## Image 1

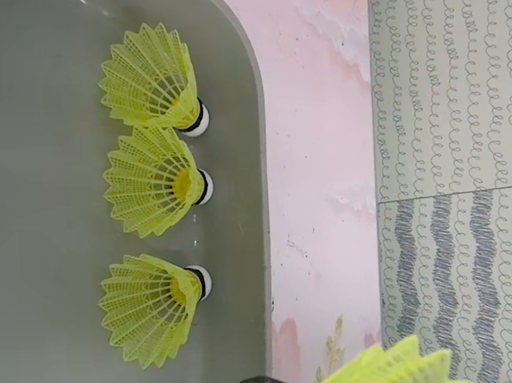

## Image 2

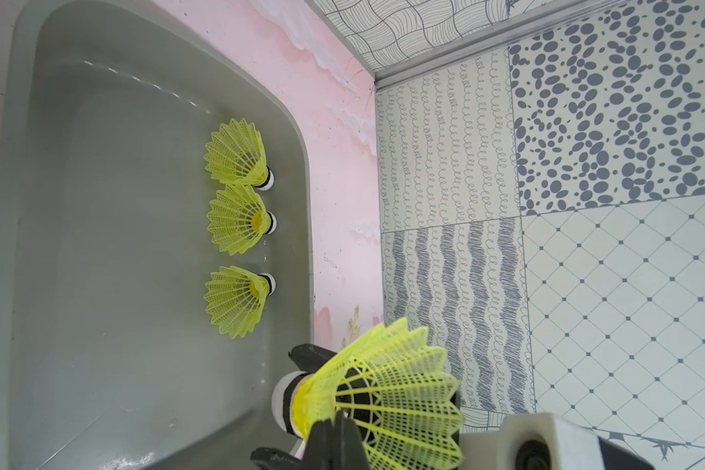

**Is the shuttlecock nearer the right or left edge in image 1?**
Left

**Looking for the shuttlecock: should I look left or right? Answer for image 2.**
Left

